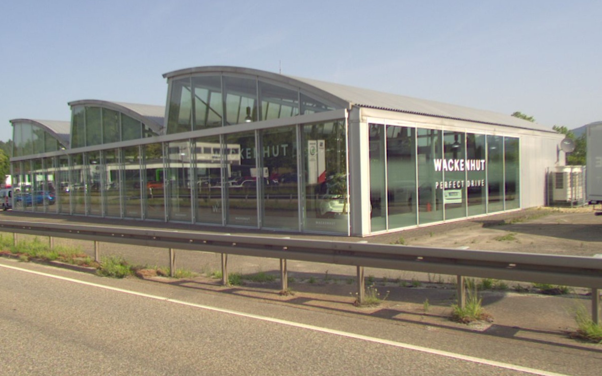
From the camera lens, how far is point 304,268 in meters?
10.4

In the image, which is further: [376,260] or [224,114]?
[224,114]

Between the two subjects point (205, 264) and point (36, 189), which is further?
point (36, 189)

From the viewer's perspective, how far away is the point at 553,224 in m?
20.5

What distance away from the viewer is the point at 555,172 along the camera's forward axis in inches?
1132

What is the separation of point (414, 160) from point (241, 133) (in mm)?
6473

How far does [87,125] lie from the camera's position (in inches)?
1083

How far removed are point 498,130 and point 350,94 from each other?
9.51 metres

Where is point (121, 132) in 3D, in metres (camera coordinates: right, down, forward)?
(-9.18, -2.77, 25.18)

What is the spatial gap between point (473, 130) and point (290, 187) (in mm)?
8670

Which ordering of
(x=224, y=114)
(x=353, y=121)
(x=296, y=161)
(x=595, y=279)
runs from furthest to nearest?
(x=224, y=114)
(x=296, y=161)
(x=353, y=121)
(x=595, y=279)

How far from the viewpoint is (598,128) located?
1857 centimetres

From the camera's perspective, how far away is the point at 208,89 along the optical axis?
20762mm

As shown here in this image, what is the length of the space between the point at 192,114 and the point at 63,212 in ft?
45.9

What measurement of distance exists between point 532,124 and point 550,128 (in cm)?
200

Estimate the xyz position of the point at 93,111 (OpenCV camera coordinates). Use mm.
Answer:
(-11617, -4140, 27339)

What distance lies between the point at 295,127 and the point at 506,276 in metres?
13.0

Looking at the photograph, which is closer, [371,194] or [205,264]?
[205,264]

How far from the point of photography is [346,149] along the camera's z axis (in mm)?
15907

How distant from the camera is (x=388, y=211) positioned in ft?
55.5

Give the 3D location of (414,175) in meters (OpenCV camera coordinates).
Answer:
(3.91, -0.45, 18.40)

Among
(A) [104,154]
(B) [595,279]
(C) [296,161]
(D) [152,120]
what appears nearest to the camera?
(B) [595,279]

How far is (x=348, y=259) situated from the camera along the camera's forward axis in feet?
21.9
